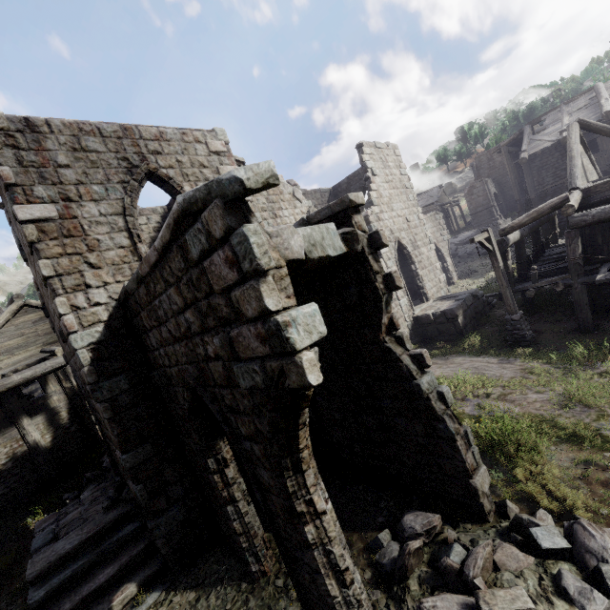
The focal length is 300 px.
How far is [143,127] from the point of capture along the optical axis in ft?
28.0

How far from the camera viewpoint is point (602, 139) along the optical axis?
2053 centimetres

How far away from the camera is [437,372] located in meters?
11.8

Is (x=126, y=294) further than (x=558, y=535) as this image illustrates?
Yes

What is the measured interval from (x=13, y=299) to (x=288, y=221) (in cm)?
1371

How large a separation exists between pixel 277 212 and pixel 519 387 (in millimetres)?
9957

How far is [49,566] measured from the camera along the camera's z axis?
718 cm

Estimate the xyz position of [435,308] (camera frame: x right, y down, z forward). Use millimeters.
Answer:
(6755, 173, 15836)

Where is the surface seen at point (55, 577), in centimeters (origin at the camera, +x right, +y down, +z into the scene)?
(-571, 624, 699)

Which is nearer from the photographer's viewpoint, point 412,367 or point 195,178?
point 412,367

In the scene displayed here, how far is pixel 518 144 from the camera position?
3086cm

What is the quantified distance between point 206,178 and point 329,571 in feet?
32.1

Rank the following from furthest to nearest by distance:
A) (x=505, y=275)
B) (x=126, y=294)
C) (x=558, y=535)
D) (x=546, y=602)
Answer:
1. (x=505, y=275)
2. (x=126, y=294)
3. (x=558, y=535)
4. (x=546, y=602)

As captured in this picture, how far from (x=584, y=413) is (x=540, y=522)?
3990 millimetres

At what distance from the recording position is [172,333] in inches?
209

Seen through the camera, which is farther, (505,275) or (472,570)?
(505,275)

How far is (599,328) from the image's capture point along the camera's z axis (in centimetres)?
1148

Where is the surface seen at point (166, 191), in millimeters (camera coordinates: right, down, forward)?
(-3996, -3282, 8789)

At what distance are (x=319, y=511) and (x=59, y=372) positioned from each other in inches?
659

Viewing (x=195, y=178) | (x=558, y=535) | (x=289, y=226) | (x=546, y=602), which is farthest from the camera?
(x=195, y=178)

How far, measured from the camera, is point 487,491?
5887 mm

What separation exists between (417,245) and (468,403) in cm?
1134

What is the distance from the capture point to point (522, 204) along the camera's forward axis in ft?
93.6
